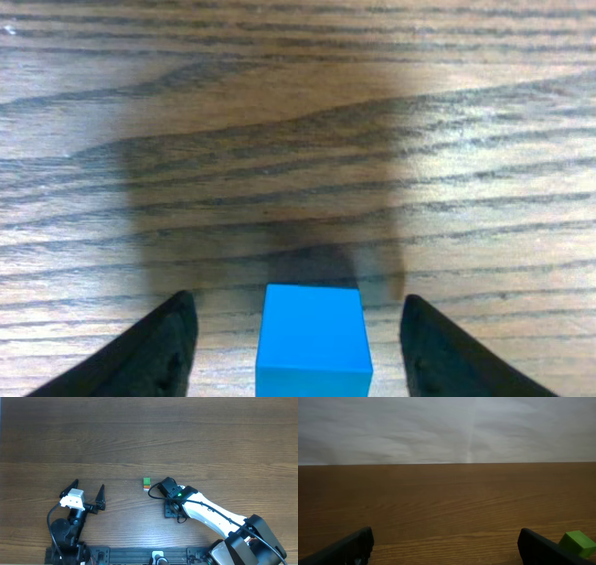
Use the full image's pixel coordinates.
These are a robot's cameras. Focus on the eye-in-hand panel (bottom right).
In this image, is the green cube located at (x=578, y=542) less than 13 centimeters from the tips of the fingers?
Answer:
no
